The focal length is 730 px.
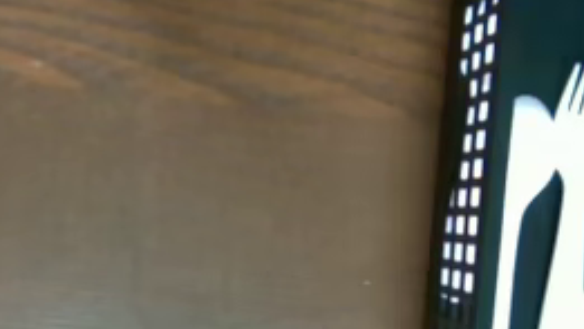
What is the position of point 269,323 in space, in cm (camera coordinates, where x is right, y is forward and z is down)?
(-1.2, 35.8, 7.9)

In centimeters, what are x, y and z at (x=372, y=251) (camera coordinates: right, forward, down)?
(3.9, 37.1, 4.4)

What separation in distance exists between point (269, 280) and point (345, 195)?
0.057 meters

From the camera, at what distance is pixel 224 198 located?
358mm

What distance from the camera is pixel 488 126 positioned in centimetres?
30.4

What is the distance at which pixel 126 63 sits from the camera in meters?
0.352

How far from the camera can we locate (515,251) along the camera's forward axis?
0.377 meters

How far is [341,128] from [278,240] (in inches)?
2.50

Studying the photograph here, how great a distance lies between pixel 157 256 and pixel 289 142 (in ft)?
0.282

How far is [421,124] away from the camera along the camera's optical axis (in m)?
0.381

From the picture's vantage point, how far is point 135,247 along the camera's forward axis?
1.138 feet

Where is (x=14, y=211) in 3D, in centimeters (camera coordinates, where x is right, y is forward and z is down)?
(-13.4, 33.6, 2.2)

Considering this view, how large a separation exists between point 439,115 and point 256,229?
0.108 m

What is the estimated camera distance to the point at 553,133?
0.384m

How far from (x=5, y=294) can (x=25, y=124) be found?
0.273 feet

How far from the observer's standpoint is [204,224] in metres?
0.355

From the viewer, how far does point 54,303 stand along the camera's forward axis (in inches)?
13.26

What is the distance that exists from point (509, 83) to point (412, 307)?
128 millimetres
